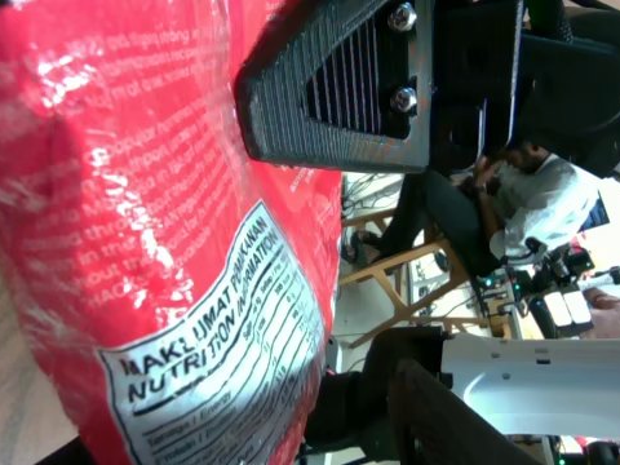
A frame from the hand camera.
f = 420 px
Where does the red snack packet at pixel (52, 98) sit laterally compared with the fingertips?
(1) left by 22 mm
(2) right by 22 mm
1
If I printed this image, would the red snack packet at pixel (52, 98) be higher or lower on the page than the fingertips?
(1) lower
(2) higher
2
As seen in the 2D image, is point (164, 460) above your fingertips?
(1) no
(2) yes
1
